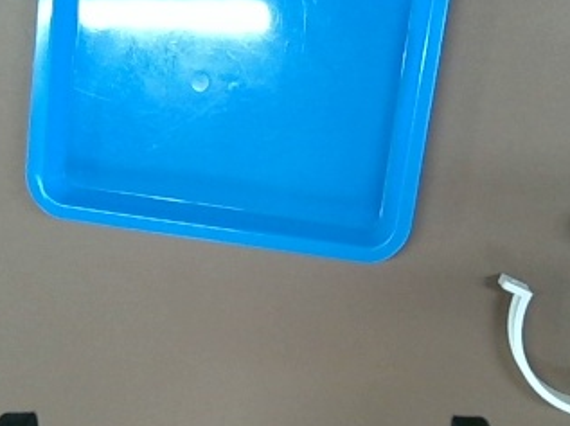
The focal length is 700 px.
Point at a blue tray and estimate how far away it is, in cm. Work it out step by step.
Location: (236, 72)
Edge pixels: (37, 52), (430, 108)
Size in pixels = √((430 − 37)² + (108 − 52)²) = 397 px
Real size ≈ 33.2 cm
Depth = focal length × real size ÷ size in pixels = 700 × 33.2 ÷ 397 = 58.5 cm
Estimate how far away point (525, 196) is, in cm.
60.4
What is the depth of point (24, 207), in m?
0.632
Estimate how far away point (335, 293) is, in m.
0.628
